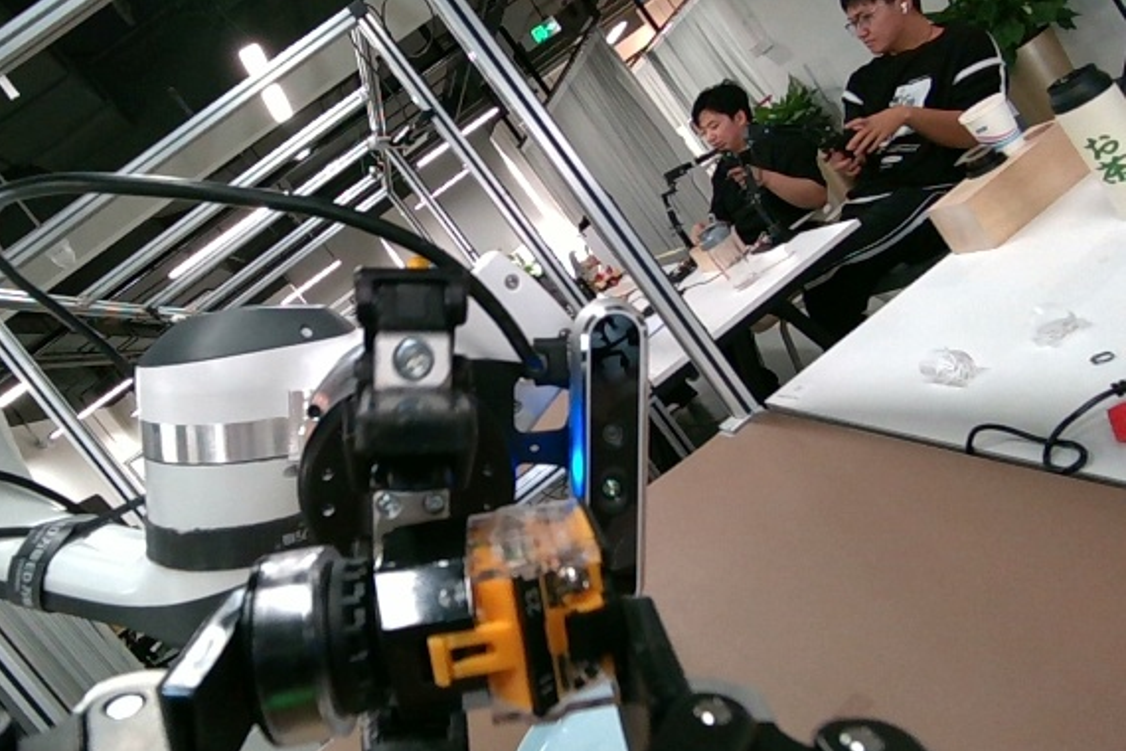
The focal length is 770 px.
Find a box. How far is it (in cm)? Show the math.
Location: (992, 206)
Edges: (992, 171), (1029, 219)
Span in the image = sqrt((1029 - 992)^2 + (219 - 171)^2) = 61 px
True span: about 10.0 cm
Depth = focal length * true span / span in the image = 770 * 10.0 / 61 = 126.2 cm
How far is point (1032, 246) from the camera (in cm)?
115.6
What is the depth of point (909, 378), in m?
1.040
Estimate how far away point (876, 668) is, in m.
0.627
